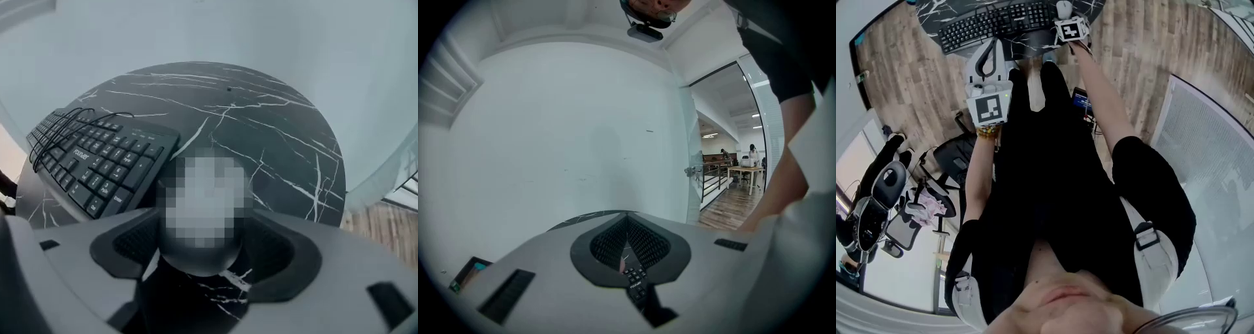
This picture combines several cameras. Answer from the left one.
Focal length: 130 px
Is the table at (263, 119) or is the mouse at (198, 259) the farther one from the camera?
table

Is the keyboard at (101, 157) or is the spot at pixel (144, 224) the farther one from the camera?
keyboard at (101, 157)

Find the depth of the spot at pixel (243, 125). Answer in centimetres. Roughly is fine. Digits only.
20

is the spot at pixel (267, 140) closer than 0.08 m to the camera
No.

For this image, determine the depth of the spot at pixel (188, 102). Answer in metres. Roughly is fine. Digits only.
0.24

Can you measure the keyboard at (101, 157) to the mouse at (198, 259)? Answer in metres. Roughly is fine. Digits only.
0.14

